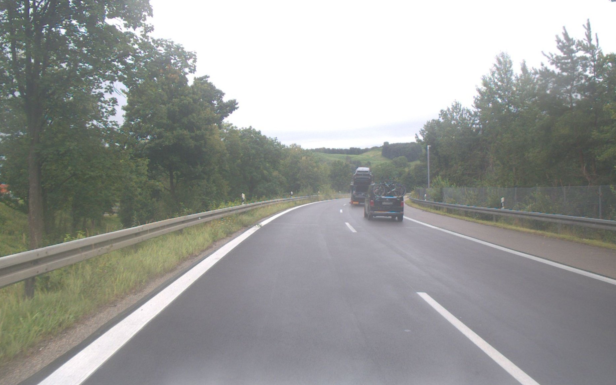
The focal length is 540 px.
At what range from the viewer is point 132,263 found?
8.71 meters

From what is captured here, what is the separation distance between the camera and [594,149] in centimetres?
2727

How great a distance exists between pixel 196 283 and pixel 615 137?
19.4 metres

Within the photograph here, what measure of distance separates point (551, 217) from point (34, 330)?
20602mm

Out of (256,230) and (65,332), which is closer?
(65,332)

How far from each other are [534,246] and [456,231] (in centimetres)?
609

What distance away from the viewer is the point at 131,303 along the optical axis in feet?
23.8

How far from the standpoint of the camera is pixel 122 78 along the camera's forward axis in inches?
726

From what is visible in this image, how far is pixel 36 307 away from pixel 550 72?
95.4ft

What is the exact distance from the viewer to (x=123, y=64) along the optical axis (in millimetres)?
17347

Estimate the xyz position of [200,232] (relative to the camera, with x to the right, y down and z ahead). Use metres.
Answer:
(-3.12, 1.09, 15.60)

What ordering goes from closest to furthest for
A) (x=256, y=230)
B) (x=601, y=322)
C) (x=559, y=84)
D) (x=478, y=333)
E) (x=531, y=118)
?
(x=478, y=333)
(x=601, y=322)
(x=256, y=230)
(x=559, y=84)
(x=531, y=118)

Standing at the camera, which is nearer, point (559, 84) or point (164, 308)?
point (164, 308)

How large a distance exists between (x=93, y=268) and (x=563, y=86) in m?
26.7

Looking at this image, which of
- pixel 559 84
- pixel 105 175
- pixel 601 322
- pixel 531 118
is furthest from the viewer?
pixel 531 118

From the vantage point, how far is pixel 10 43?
53.2ft

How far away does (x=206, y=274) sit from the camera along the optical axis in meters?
9.73

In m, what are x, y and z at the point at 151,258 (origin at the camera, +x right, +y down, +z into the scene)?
(-2.79, 1.11, 9.58)

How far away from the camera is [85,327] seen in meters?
5.92

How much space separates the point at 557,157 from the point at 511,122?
592 centimetres

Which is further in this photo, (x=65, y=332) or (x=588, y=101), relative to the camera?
(x=588, y=101)

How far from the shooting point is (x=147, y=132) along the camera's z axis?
91.2 feet

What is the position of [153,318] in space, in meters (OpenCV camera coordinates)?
(-1.84, 1.43, 6.41)
